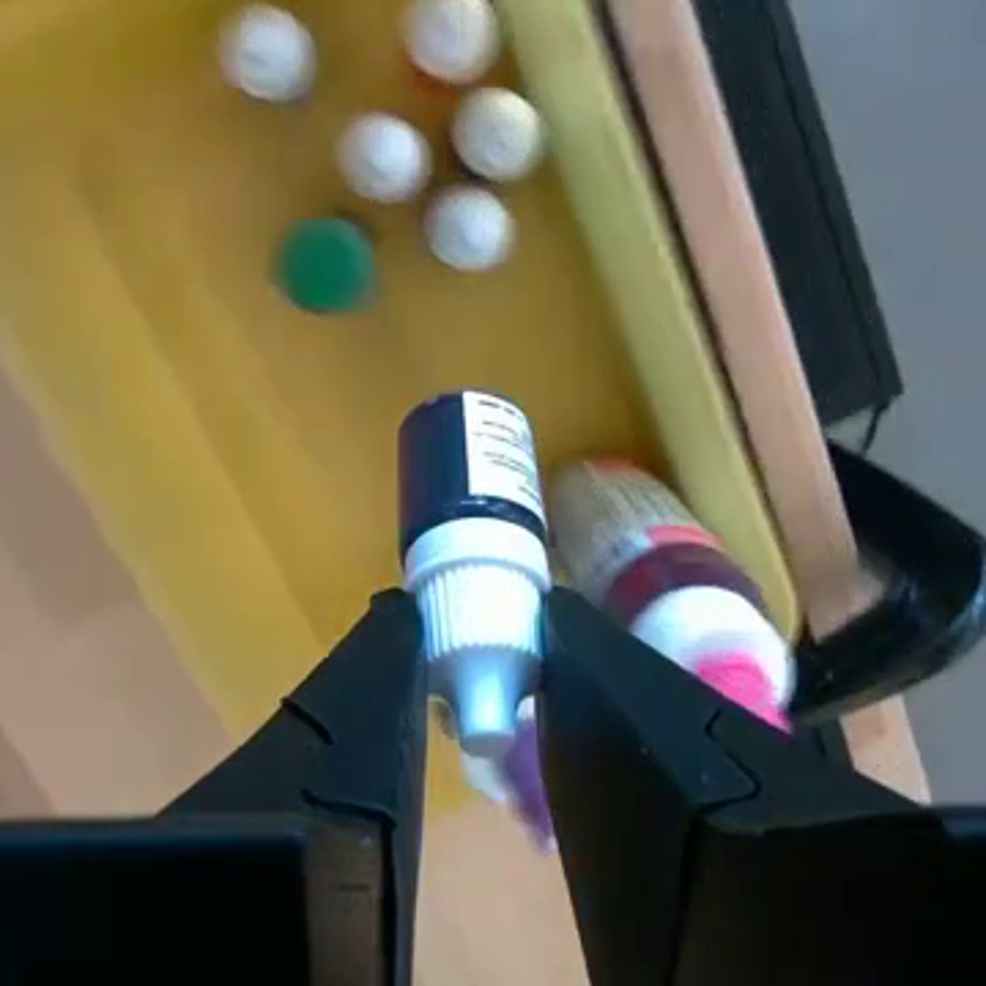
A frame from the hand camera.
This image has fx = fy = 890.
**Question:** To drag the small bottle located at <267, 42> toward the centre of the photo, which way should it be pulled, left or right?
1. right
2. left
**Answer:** 1.

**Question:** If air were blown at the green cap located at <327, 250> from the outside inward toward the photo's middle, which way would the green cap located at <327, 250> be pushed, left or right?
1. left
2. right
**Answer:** 2.

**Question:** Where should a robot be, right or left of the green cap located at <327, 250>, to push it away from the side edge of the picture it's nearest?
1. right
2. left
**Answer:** 2.

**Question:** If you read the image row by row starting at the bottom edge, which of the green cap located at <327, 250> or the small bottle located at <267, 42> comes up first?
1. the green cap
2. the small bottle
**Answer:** 1.

